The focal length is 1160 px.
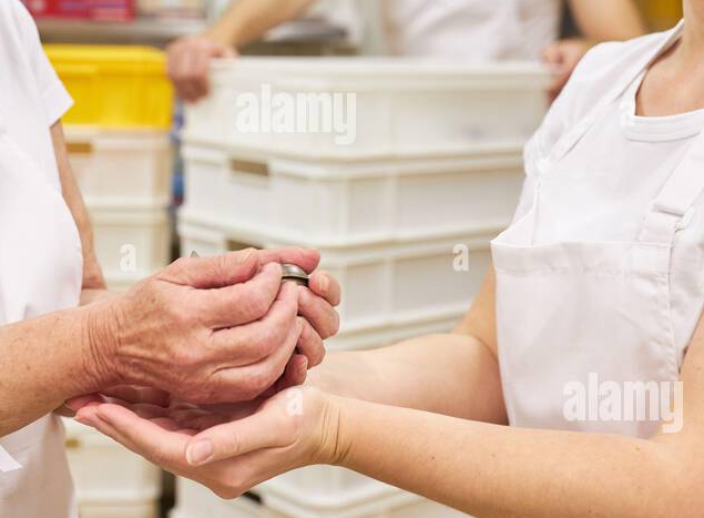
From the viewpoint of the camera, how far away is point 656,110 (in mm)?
1244

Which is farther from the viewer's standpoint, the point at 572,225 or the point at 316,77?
the point at 316,77

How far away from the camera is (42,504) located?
1295 mm

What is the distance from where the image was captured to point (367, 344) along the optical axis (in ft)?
6.41

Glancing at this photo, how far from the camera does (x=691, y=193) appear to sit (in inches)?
43.8

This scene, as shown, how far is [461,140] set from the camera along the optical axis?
1982mm

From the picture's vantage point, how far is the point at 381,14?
9.78 feet

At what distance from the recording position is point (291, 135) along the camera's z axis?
188 centimetres

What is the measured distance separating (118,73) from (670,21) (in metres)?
1.14

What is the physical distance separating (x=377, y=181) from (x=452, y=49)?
0.94 meters

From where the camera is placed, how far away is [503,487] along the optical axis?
1.08 m

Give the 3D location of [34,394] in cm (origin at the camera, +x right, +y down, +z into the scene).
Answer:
(-29, 12, 106)

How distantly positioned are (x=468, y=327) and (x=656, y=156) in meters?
0.35

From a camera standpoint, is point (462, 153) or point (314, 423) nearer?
point (314, 423)

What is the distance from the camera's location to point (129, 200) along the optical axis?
7.18 ft

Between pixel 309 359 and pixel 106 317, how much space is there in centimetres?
23

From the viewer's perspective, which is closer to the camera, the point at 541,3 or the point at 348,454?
the point at 348,454

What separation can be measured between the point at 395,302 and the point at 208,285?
0.90 metres

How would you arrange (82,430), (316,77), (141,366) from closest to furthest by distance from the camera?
1. (141,366)
2. (316,77)
3. (82,430)

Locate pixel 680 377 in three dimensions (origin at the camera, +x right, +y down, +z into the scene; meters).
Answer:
(0.31, 0.11, 1.11)

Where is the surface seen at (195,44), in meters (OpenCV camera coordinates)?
(-0.29, -0.39, 2.11)

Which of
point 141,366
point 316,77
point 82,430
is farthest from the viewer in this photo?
point 82,430

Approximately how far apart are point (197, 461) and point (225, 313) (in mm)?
139
